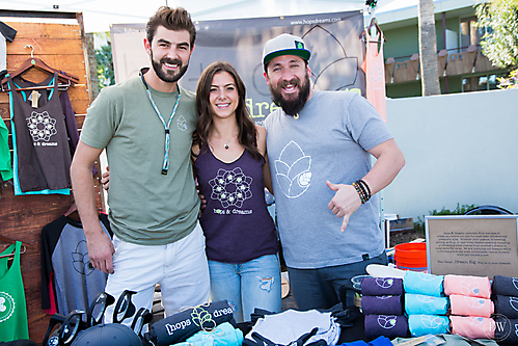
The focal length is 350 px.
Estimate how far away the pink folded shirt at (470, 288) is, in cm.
121.4
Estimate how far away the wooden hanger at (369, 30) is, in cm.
397.9
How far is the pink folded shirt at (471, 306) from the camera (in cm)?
117.0
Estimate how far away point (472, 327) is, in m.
1.143
